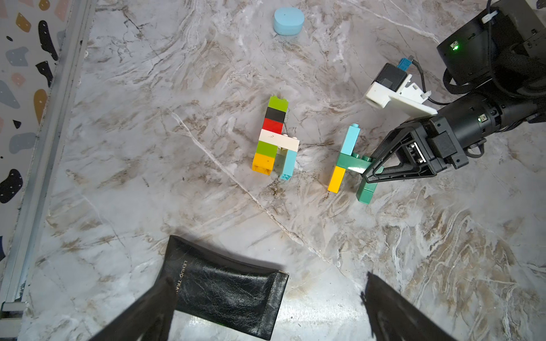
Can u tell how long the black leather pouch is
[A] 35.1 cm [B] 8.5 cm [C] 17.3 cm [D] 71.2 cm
C

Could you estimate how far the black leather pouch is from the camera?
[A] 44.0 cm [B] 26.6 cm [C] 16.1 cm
B

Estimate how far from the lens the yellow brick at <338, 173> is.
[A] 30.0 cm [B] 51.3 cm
A

